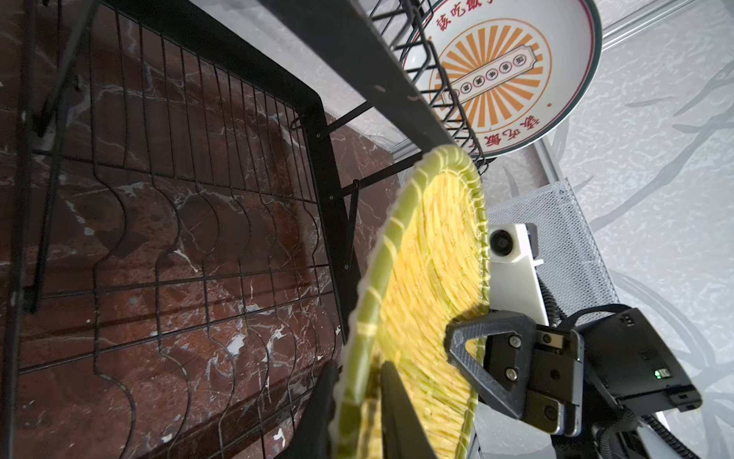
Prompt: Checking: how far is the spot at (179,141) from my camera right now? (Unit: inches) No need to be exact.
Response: Approximately 11 in.

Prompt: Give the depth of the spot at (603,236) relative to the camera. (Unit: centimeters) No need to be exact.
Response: 59 cm.

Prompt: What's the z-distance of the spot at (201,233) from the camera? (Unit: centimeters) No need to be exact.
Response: Estimated at 27 cm.

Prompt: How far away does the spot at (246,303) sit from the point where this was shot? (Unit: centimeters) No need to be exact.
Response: It's about 28 cm away.

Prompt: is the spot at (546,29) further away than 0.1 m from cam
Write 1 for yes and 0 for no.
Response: 1

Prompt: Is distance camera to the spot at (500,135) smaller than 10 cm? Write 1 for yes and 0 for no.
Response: 0

